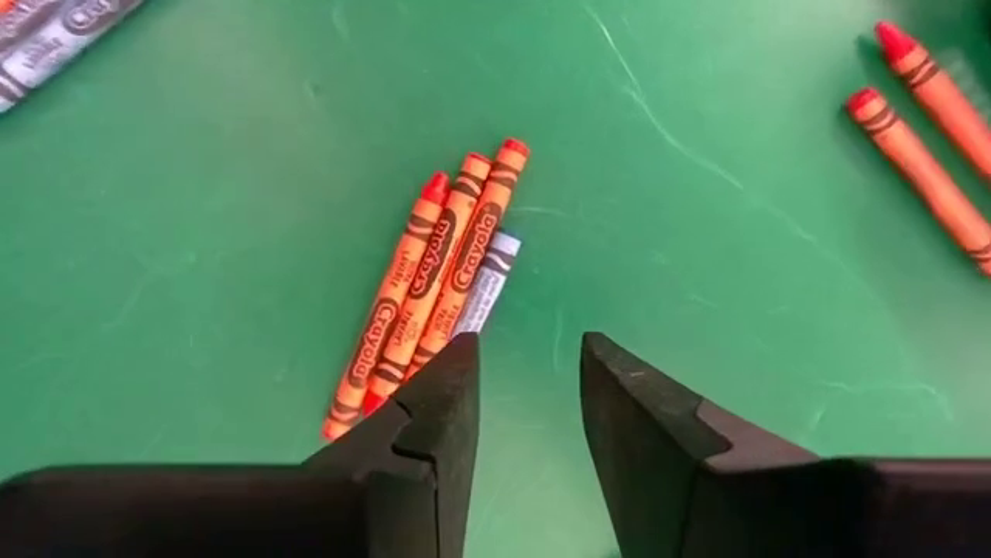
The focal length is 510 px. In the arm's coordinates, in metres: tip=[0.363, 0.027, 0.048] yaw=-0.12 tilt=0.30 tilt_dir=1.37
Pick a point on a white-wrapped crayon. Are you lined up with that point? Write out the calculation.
White-wrapped crayon: pixel (504, 247)
Where the gripper would land: (521, 321)
Gap right in the image ≈ -0.006 m
Gap up in the image ≈ 0.023 m
Image right, in the arm's axes = (cos(yaw), sin(yaw)) = (cos(-0.12), sin(-0.12)) = (0.993, -0.120)
Image up, in the arm's axes = (-sin(yaw), cos(yaw)) = (0.120, 0.993)
Move = gap right × image right + gap up × image up = -0.006 × (0.993, -0.120) + 0.023 × (0.120, 0.993) = (-0.003, 0.024) m
New position = tip + move = (0.363, 0.027) + (-0.003, 0.024) = (0.360, 0.051) m
Length of the move = √((-0.003)² + 0.024²) = 0.024 m
Lined up (within 0.02 m)? 0.024 ≥ 0.02, so no
